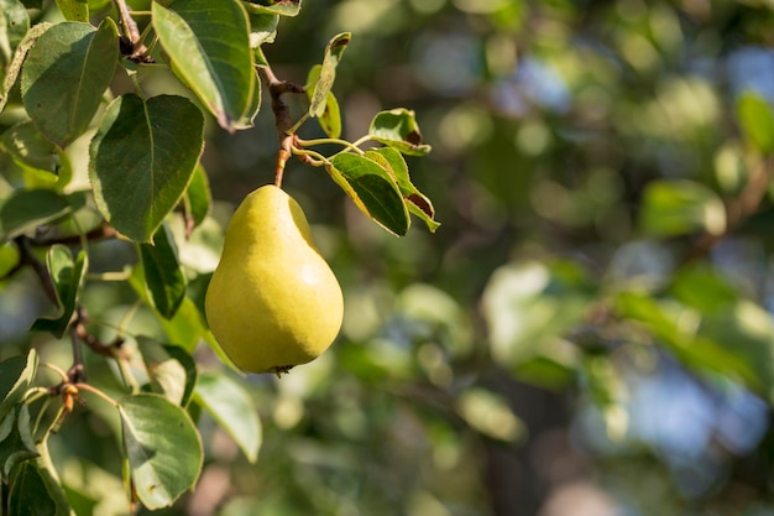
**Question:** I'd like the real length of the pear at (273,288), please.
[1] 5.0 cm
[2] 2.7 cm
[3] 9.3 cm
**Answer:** 3

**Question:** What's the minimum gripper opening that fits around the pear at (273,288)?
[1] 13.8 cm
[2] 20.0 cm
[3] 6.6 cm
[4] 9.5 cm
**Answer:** 3

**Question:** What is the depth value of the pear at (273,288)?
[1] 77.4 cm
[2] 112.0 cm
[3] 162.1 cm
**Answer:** 1

